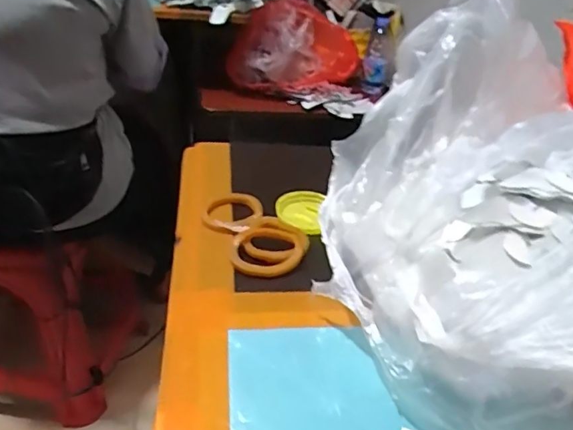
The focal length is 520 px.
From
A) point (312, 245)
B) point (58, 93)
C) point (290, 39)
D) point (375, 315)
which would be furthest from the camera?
point (290, 39)

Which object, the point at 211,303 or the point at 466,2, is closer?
the point at 211,303

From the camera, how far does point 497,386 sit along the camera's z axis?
11.86 inches

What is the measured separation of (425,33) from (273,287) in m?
0.278

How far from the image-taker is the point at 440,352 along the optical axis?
31.4 centimetres

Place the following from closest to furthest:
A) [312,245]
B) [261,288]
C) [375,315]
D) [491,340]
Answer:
[491,340] → [375,315] → [261,288] → [312,245]

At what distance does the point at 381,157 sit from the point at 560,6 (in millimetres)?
636

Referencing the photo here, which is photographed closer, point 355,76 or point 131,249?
point 131,249

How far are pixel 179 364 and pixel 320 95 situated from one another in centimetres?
106.5

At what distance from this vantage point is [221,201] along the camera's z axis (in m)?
0.536

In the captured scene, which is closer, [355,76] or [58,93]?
[58,93]

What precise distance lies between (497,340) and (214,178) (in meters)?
0.363

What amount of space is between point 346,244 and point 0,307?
1.167 m

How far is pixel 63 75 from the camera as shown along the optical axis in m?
0.808

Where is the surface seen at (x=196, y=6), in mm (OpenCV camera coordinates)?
(-209, -484, 1218)

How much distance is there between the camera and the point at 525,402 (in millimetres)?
296

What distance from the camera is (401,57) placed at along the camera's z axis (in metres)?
0.527

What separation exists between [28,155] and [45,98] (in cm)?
8.8

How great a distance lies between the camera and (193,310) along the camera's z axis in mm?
403

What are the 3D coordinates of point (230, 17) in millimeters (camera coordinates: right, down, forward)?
(-127, -453, 1197)

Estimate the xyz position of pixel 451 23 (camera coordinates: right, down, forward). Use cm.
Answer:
(14.6, -16.9, 45.4)

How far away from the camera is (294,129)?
1.410 meters

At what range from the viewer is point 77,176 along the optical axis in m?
0.826
